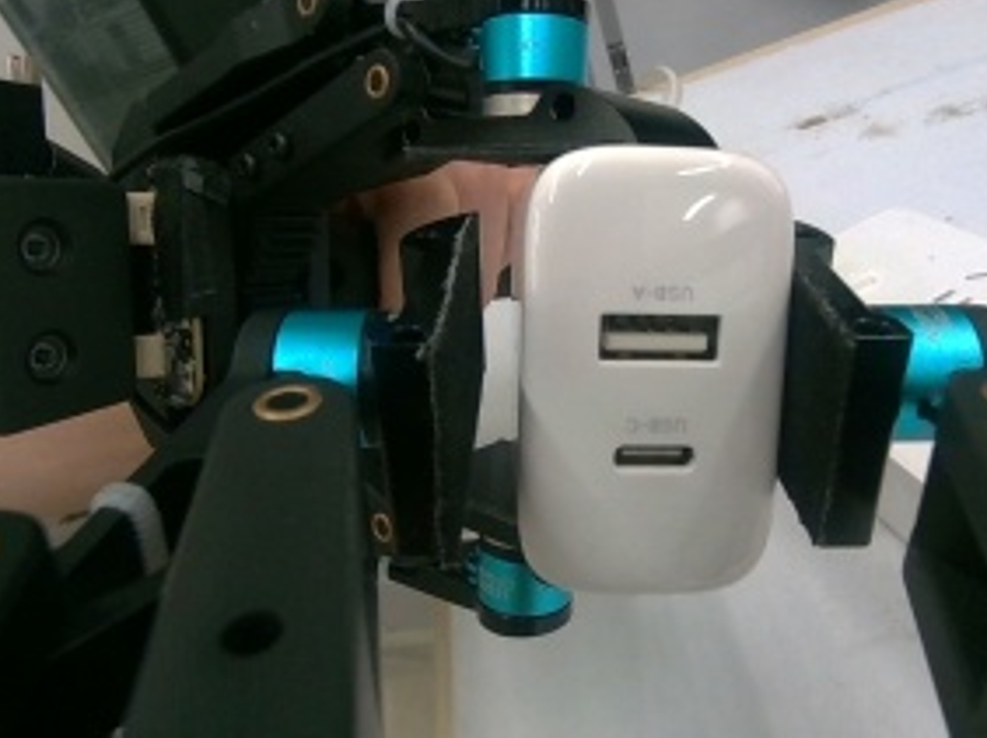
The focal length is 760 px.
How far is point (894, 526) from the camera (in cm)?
19.8
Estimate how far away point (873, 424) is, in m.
0.081
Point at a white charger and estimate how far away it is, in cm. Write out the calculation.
Location: (656, 264)
Edges: (654, 148), (654, 589)
Apparent span = 589 - 148 = 441 px
Physical span ~ 5.4 cm
Distance = focal length * physical span / apparent span = 760 * 5.4 / 441 = 9.3 cm
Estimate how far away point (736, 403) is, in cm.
9.2
